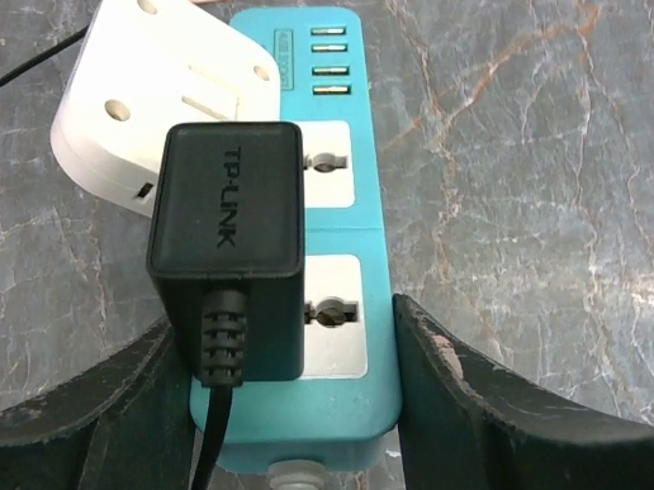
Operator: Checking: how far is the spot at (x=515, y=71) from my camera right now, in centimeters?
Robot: Somewhere near 22.5 centimeters.
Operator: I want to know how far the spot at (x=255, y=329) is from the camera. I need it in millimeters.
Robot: Estimated at 103 millimeters.
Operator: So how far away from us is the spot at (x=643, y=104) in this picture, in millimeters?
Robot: Maybe 217 millimeters.
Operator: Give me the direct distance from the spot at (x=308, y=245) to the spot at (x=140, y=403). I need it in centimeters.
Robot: My estimate is 7.0 centimeters.
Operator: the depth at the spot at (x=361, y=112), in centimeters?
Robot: Approximately 17.1 centimeters.
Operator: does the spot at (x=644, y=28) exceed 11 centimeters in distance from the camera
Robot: yes
